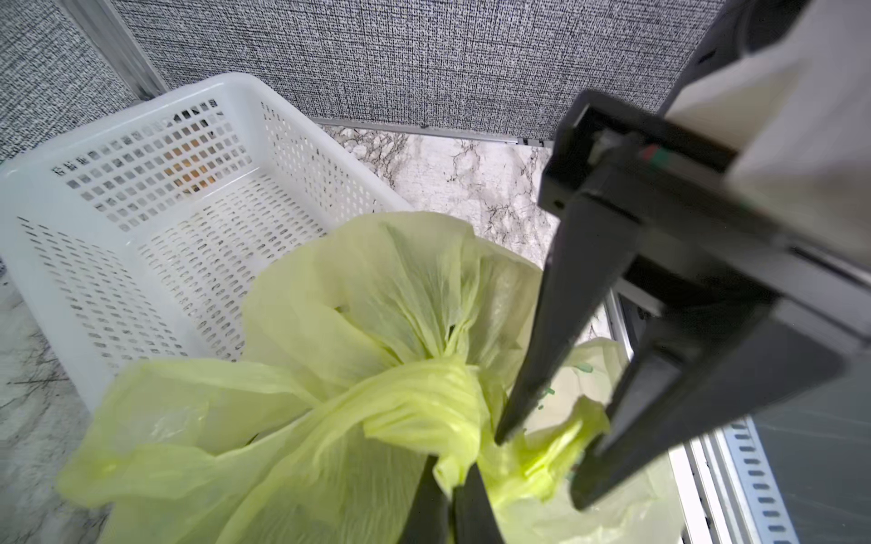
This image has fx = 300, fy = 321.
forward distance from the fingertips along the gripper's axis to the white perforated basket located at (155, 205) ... 12 in
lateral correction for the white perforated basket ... left by 13 in
